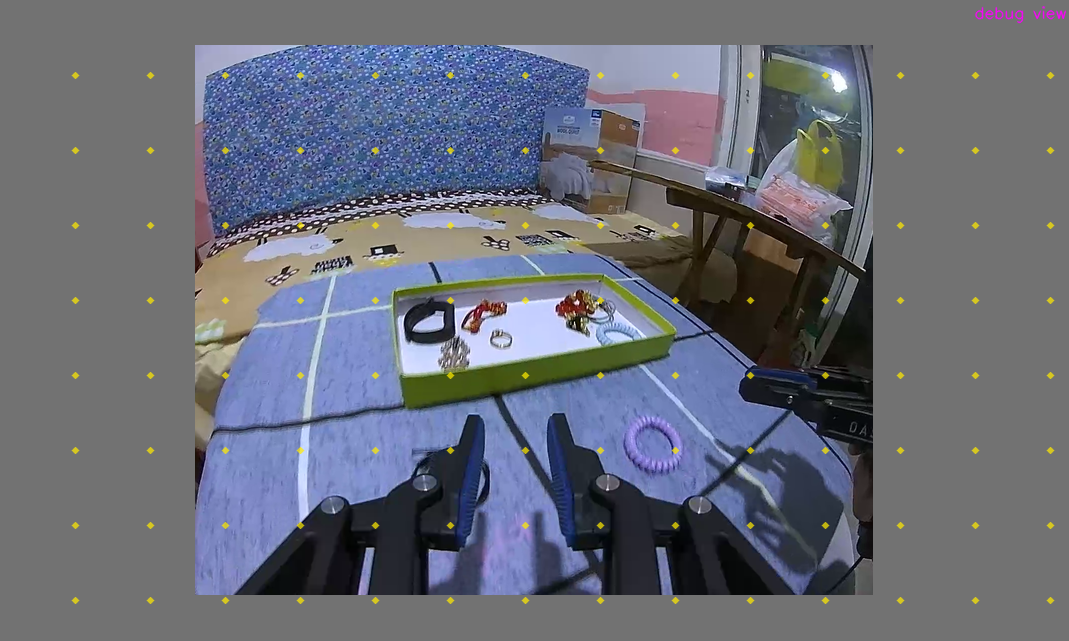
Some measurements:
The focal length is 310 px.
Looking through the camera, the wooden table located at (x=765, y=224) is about 41.2 centimeters away.
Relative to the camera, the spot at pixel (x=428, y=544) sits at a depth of 5.7 centimeters.
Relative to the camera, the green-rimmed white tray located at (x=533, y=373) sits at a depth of 24.8 centimeters.
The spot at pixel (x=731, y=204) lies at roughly 44.4 centimeters from the camera.
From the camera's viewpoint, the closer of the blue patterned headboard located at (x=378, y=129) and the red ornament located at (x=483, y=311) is the red ornament.
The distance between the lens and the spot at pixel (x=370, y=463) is 16.8 centimeters.
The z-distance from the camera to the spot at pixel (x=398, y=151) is 114.4 centimeters.
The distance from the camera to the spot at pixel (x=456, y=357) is 27.3 centimeters.
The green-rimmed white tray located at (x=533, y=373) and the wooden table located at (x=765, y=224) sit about 49.0 centimeters from each other.
